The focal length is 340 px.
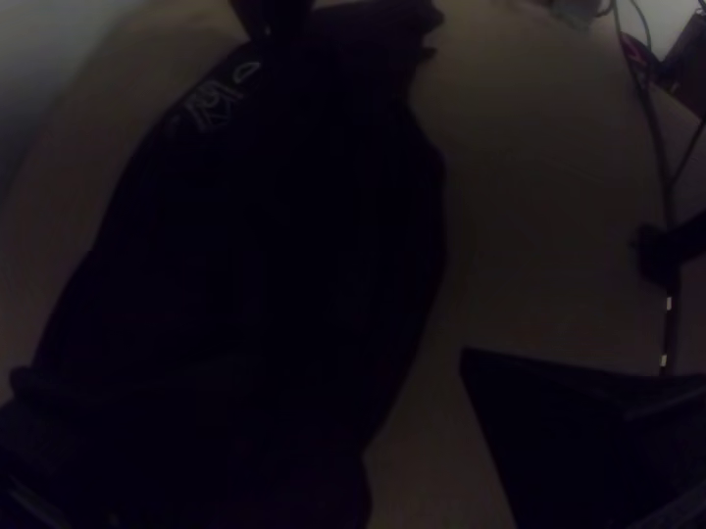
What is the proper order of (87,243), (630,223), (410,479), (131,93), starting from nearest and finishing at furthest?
(410,479)
(630,223)
(87,243)
(131,93)

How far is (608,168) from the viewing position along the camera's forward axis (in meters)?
0.215

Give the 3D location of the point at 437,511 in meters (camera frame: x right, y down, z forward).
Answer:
(0.051, 0.151, 0.161)

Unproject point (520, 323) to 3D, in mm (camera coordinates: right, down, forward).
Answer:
(104, 37, 190)

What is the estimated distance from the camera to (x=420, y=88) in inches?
9.76

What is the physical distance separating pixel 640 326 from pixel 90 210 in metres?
0.477

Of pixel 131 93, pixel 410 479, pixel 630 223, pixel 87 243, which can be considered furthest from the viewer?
pixel 131 93

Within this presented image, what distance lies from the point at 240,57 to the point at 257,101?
0.183 feet

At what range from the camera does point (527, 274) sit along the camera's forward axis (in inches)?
7.82

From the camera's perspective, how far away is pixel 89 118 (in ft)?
0.967

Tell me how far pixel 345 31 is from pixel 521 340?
290 mm

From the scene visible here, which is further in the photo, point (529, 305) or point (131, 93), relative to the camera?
point (131, 93)

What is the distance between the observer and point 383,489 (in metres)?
0.169

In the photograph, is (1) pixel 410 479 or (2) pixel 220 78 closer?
(1) pixel 410 479

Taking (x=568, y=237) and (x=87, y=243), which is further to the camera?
(x=87, y=243)

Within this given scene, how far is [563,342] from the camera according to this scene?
0.602 ft

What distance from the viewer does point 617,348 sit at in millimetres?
177

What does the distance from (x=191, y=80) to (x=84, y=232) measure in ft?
0.603

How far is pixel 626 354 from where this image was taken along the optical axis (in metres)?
0.175

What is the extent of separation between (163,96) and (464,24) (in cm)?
32.2

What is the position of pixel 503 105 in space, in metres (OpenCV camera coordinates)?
(0.123, -0.133, 0.238)

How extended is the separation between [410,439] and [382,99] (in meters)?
0.237

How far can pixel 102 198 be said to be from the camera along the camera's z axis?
0.824 ft
